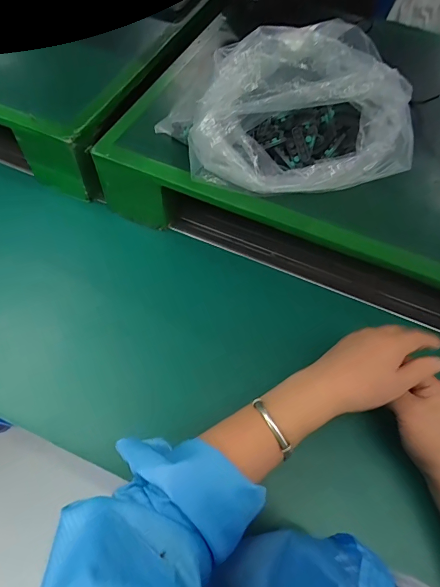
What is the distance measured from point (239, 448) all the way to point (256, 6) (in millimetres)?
658

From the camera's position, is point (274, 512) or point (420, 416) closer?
point (420, 416)

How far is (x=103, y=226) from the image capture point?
0.529m

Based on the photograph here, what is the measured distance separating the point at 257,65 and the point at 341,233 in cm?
18.1

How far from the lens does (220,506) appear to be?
0.946 ft

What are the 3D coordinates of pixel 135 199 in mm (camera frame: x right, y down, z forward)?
(-109, -122, 481)

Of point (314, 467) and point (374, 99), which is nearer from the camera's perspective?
point (374, 99)

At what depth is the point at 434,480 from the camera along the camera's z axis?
13.59 inches

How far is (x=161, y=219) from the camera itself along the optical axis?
19.60 inches

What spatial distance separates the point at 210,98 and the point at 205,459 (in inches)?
12.67

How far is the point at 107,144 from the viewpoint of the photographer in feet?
1.464

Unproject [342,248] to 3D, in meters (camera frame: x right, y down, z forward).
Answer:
(0.129, -0.047, 0.392)

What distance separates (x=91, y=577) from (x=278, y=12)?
79.4 centimetres

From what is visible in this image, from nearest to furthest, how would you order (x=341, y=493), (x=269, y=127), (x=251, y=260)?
(x=341, y=493) < (x=269, y=127) < (x=251, y=260)

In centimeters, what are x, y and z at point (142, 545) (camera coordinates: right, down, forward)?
(-5.3, 17.0, 25.1)

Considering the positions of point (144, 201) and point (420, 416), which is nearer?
point (420, 416)

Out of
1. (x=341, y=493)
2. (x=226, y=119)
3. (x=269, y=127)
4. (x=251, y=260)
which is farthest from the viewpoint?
(x=251, y=260)

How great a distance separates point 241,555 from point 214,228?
0.387m

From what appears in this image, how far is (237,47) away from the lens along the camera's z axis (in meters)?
0.343

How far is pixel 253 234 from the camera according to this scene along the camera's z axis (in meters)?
0.527

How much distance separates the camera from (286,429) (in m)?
0.314

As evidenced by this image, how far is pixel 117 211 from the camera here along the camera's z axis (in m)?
0.523

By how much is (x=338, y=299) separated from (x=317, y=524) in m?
0.261
